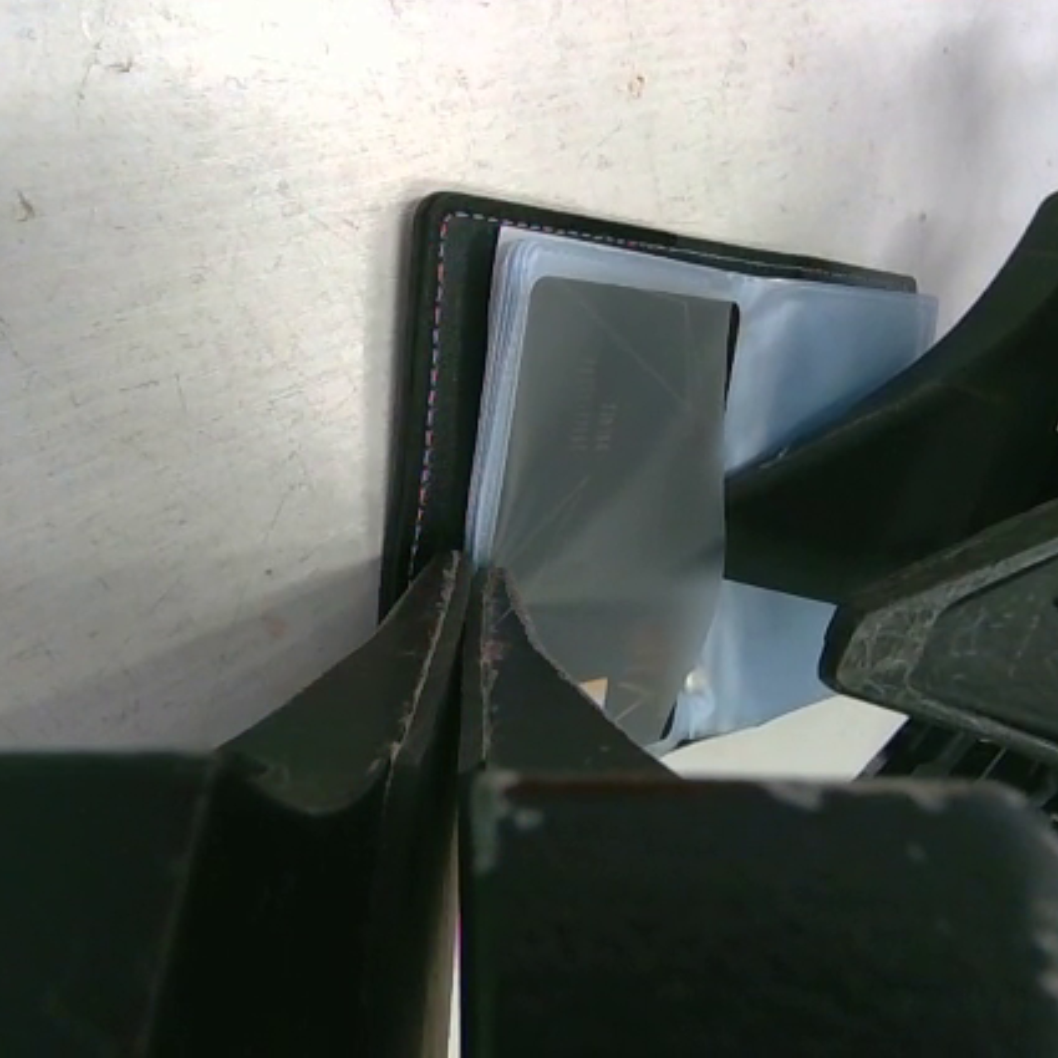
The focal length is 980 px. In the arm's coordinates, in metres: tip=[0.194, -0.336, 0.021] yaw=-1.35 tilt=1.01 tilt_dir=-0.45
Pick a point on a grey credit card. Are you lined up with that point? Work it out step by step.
Grey credit card: pixel (611, 521)
Spot straight below the gripper: (438, 574)
Offset right in the picture ≈ 0.032 m
Offset up in the picture ≈ 0.005 m
Picture right, in the arm's axes = (cos(yaw), sin(yaw)) = (cos(-1.35), sin(-1.35)) = (0.219, -0.976)
Picture up, in the arm's axes = (-sin(yaw), cos(yaw)) = (0.976, 0.219)
Move = offset right · picture right + offset up · picture up = 0.032 · (0.219, -0.976) + 0.005 · (0.976, 0.219) = (0.012, -0.030) m
New position = tip + move = (0.194, -0.336) + (0.012, -0.030) = (0.206, -0.366) m
Distance to move = √(0.012² + (-0.030)²) = 0.032 m
Lined up (within 0.02 m)? 0.032 ≥ 0.02, so no
